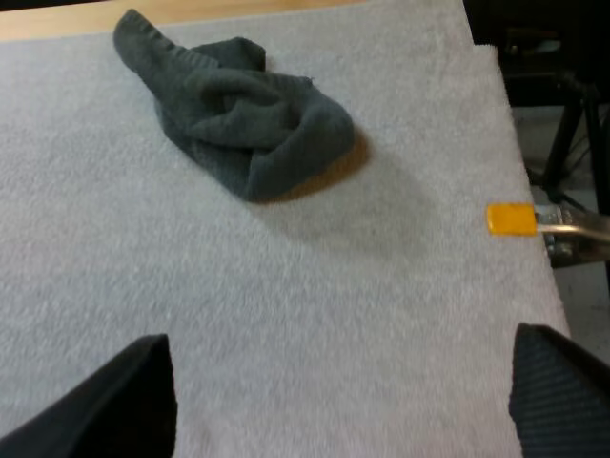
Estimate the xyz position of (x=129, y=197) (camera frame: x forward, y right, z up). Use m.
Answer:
(0.490, -0.153, 0.034)

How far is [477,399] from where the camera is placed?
370 millimetres

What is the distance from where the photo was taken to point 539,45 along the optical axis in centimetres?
58.6

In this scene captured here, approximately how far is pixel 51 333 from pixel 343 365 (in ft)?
0.705

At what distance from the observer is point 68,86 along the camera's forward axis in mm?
575

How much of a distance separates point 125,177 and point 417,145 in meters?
0.251

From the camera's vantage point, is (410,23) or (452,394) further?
(410,23)

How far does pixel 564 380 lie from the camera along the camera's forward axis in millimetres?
92

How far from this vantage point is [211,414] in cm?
38.2

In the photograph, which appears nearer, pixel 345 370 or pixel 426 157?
pixel 345 370

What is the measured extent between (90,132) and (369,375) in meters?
0.342

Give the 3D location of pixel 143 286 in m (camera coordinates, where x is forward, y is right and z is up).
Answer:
(0.441, -0.127, -0.037)

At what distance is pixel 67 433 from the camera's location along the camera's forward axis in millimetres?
74

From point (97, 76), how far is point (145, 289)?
0.257 metres

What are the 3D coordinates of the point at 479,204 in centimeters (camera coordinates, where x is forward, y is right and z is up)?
(45.0, 13.0, 2.6)

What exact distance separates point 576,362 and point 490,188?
383 millimetres

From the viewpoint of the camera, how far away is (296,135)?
1.398ft

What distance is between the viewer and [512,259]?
0.422 m

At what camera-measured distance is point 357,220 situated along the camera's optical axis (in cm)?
45.3

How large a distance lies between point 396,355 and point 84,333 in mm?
225

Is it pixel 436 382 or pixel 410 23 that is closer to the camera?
pixel 436 382
